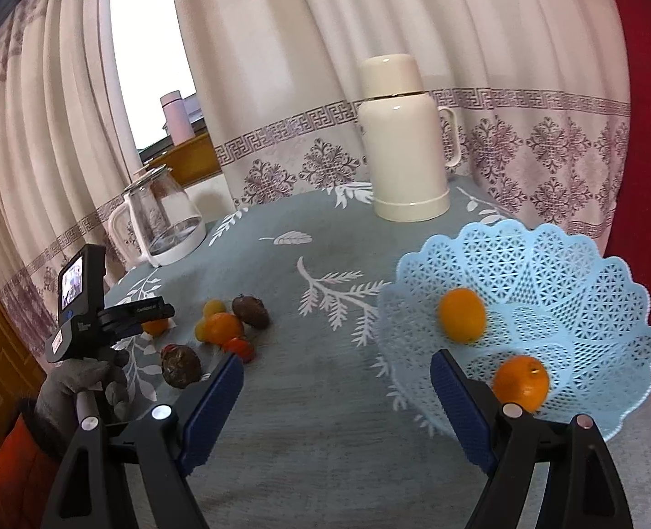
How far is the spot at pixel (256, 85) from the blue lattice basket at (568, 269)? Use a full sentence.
The spot at pixel (256, 85) and the blue lattice basket at (568, 269) are 25.9 inches apart.

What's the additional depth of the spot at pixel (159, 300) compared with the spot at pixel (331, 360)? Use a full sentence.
The front-to-back separation from the spot at pixel (331, 360) back to the spot at pixel (159, 300) is 2.1 inches.

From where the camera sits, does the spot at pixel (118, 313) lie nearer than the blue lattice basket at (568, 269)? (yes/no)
no

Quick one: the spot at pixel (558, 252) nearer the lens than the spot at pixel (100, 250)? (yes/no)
yes

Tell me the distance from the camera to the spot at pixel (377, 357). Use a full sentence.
The spot at pixel (377, 357) is at a depth of 8.4 inches.

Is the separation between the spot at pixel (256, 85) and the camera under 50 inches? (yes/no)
yes

